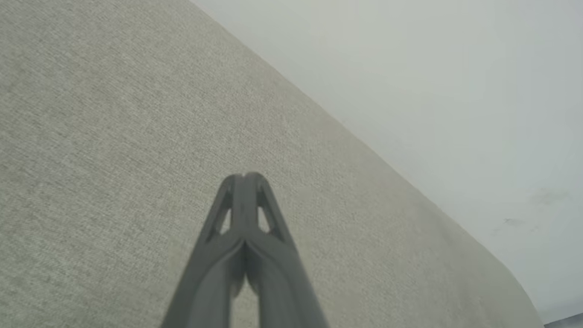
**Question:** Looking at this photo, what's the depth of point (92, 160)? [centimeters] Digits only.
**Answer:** 19.4

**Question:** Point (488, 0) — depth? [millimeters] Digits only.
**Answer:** 579

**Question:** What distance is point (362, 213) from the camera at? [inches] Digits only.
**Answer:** 14.8

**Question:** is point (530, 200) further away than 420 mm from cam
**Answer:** Yep.

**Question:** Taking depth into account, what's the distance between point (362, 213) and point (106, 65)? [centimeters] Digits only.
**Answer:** 26.8

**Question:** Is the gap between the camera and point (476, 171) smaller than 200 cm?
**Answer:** Yep.

